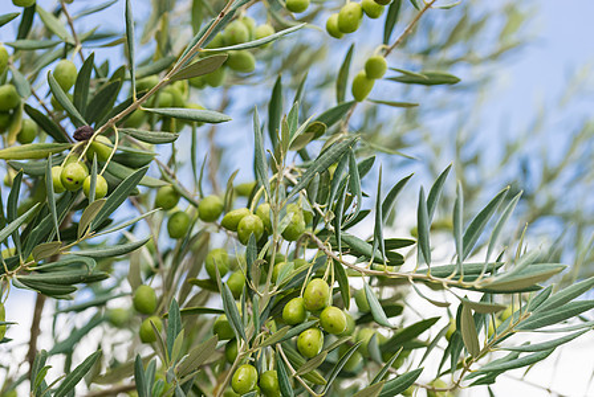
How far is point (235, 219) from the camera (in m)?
1.289
